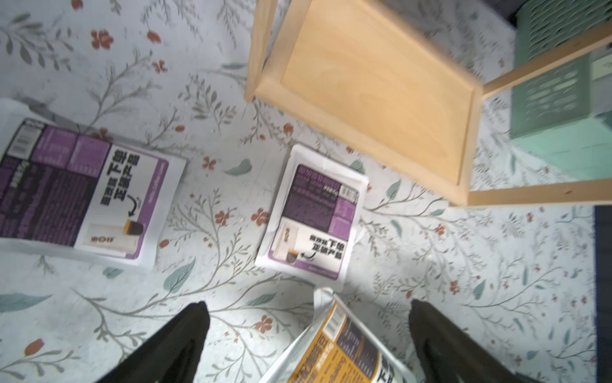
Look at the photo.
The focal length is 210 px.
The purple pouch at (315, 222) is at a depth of 8.6 inches.
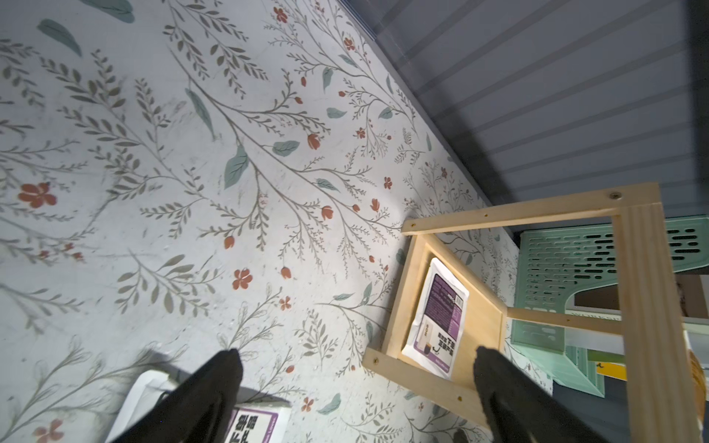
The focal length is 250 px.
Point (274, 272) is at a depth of 9.0 inches.
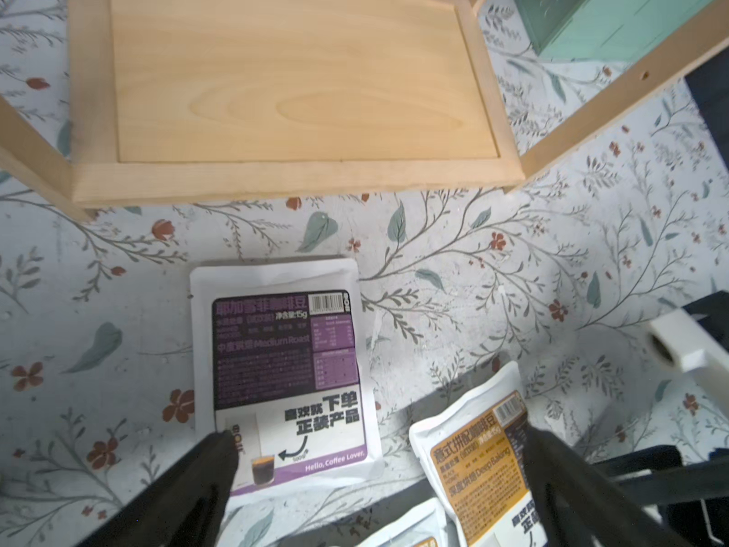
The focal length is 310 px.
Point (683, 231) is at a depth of 12.8 inches.
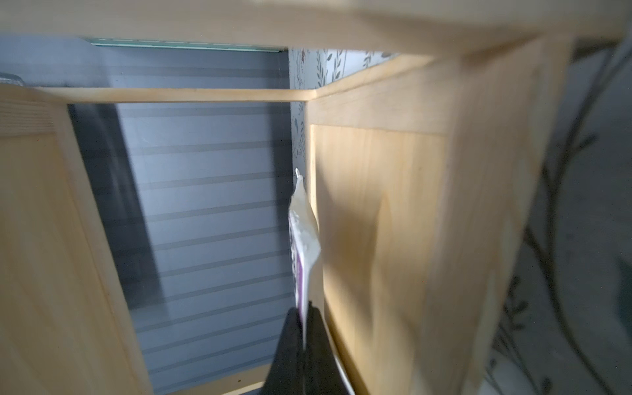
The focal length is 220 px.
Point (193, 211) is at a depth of 17.0 inches.
